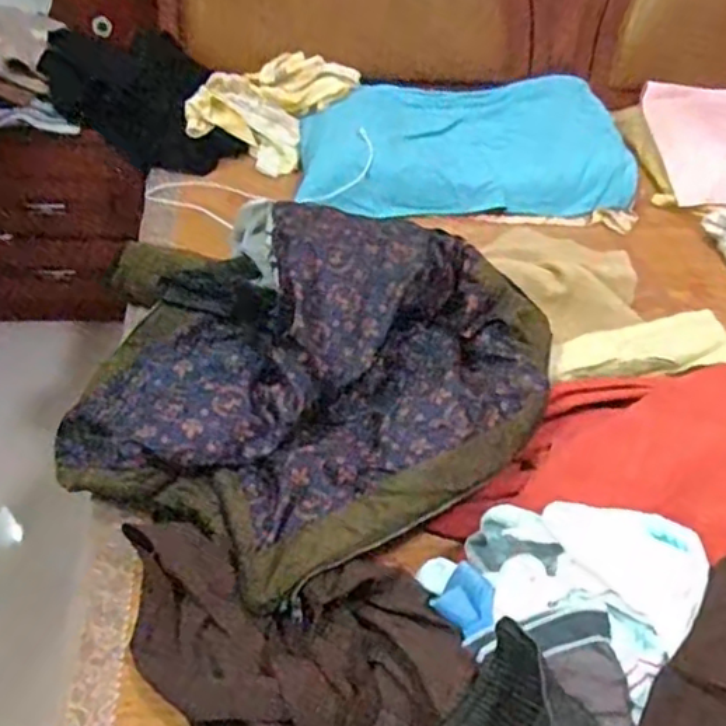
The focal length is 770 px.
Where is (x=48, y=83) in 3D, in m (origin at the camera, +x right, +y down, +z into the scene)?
(-0.599, -0.533, 1.476)

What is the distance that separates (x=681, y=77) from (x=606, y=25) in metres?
0.242

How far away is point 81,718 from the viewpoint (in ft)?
2.305

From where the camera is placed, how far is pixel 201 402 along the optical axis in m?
0.890

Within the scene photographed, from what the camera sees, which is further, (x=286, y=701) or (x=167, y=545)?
(x=167, y=545)

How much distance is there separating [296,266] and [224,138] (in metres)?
0.750

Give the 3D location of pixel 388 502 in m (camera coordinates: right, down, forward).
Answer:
(0.027, 0.146, 0.810)

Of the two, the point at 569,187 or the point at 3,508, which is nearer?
the point at 569,187

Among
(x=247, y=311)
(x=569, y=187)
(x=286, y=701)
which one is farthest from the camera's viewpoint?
(x=569, y=187)

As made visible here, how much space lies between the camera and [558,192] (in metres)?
1.503

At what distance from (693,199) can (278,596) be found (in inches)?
48.56

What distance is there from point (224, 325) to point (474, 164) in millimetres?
695

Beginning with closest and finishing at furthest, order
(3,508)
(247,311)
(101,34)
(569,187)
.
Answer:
(247,311)
(569,187)
(101,34)
(3,508)

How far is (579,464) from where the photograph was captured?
0.900 meters

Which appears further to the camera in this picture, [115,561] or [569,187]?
[569,187]

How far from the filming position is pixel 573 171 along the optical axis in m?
1.526

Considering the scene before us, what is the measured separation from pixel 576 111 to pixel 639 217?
0.880 feet

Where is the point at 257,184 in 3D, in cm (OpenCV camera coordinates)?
(-20.9, -35.4, 153.4)

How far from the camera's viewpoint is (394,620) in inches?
28.99

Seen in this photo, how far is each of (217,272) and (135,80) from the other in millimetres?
731

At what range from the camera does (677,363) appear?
1064 mm

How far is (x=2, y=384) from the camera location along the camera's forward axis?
5.915 feet

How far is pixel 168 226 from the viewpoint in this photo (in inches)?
54.13
